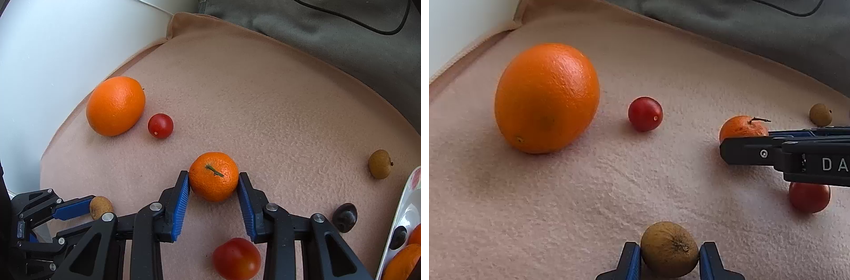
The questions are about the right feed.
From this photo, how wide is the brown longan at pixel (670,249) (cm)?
2.6 cm
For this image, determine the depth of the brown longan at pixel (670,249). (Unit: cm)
11.3 cm
